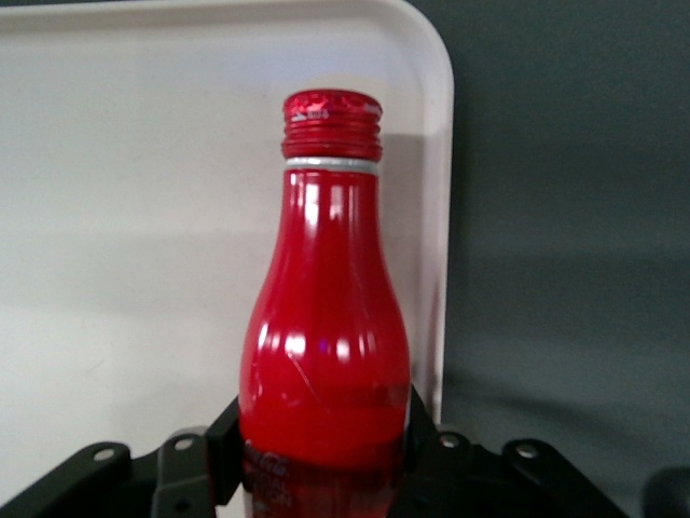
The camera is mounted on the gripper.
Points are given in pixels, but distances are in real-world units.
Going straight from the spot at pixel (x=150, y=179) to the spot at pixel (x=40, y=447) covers 13 cm.
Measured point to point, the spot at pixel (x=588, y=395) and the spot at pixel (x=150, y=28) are 23 cm apart.
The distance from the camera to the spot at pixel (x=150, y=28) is 17 cm.
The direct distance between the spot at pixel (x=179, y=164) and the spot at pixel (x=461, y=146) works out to 11 cm.
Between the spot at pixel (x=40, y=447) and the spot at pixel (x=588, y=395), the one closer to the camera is the spot at pixel (x=588, y=395).
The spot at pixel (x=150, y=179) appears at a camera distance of 17 cm.
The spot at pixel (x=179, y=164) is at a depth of 17 cm.
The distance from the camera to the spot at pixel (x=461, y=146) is 16 cm.
